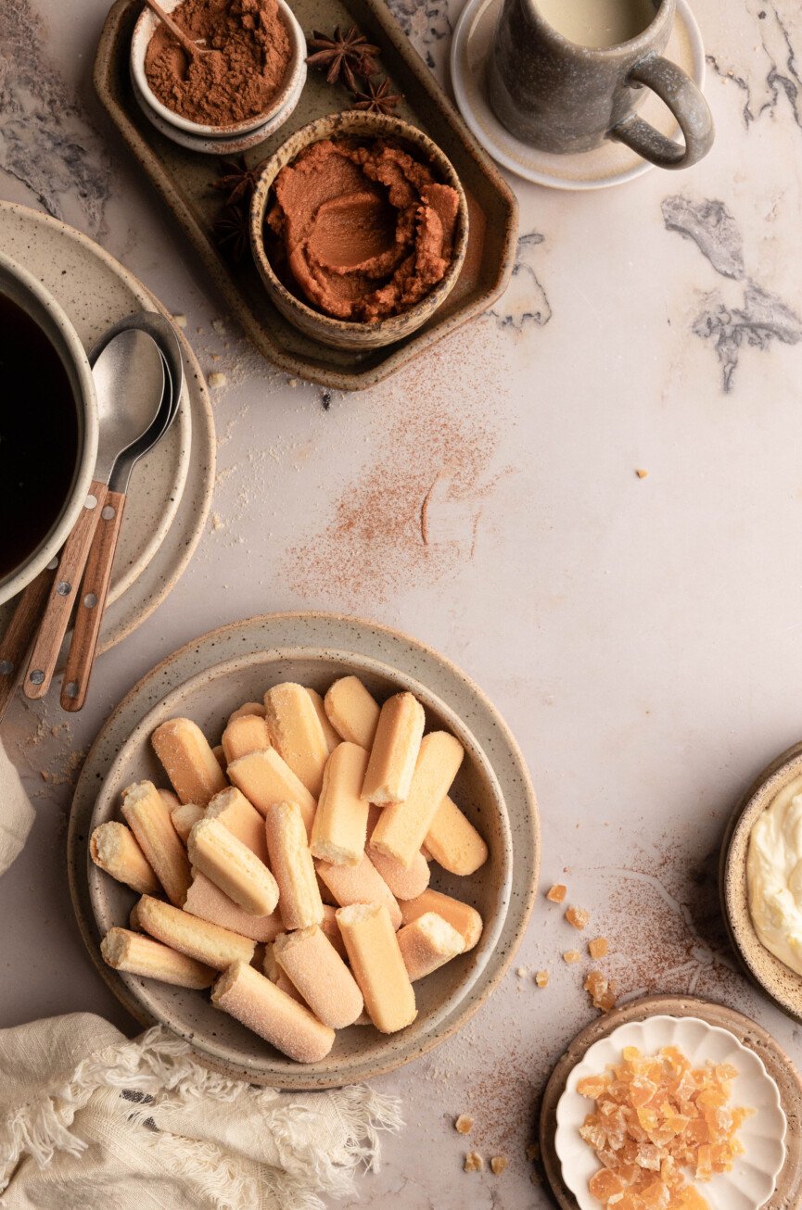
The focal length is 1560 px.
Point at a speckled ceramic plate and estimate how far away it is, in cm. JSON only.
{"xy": [213, 704], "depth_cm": 69.5}
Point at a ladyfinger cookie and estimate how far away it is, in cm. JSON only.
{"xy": [419, 799], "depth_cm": 67.4}
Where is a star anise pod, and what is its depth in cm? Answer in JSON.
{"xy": [343, 56], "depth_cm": 69.4}
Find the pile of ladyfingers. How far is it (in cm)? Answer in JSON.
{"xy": [297, 862], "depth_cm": 66.0}
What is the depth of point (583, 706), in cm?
73.4
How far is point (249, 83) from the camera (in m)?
0.67
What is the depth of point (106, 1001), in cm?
71.1
